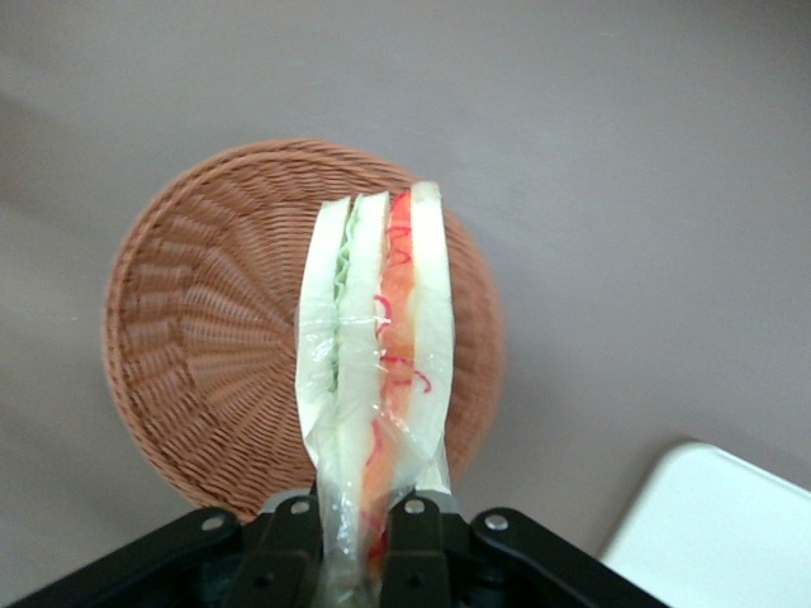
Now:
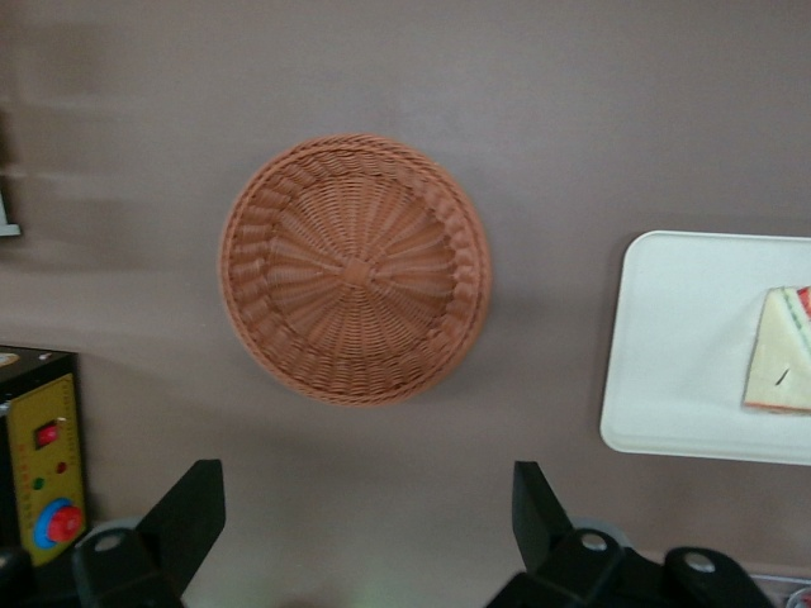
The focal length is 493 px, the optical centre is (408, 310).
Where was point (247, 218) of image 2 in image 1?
[186, 208]
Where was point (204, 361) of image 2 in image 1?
[56, 366]
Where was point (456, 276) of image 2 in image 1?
hidden
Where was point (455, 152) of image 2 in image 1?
[502, 239]
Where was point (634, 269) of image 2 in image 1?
[666, 482]
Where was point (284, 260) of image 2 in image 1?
[218, 283]
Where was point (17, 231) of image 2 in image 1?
out of view
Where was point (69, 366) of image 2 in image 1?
out of view
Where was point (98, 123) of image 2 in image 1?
out of view
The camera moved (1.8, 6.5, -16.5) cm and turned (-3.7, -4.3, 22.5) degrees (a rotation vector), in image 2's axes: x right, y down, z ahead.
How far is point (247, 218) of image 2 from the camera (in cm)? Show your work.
Same point in image 1: (186, 208)
Lens distortion: small
Corrected for the turn = (186, 208) rotated by (3.7, 4.3, -22.5) degrees = (199, 263)
Parallax in x = 199 - 247 = -48 px
Pixels from centre = 199 - 408 = -209 px
Depth = (focal length * move right - pixels from centre * move ahead) / parallax = (493 * 1.8 - (-209) * (-16.5)) / (-48) = (887.4 - 3448.5) / (-48) = -2561.1 / (-48) = 53.4 cm
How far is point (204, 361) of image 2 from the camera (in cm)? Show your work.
Same point in image 1: (56, 366)
Lens distortion: small
Corrected for the turn = (56, 366) rotated by (3.7, 4.3, -22.5) degrees = (151, 449)
Parallax in y = 449 - 361 = 88 px
Pixels from centre = 449 - 310 = 139 px
Depth = (focal length * move down - pixels from centre * move ahead) / parallax = (493 * 6.5 - 139 * (-16.5)) / 88 = (3204.5 - (-2293.5)) / 88 = 5498 / 88 = 62.5 cm
